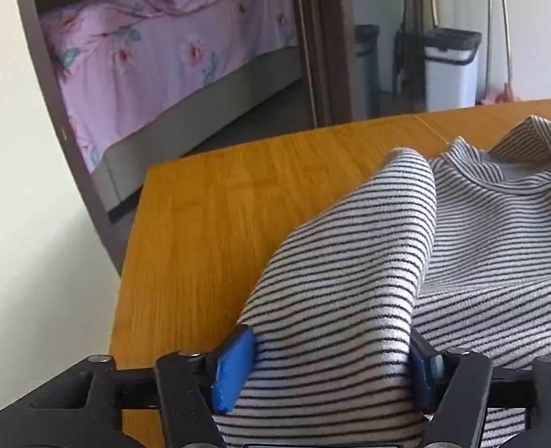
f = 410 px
depth margin point <245, 83> over point <8, 149>:
1.33 meters.
farther from lens, point <73, 106> or point <505, 85>:
Point <505, 85>.
point <248, 40> depth (from camera):
1.55 meters.
more distant of point <492, 83> / point <517, 172>:
Point <492, 83>.
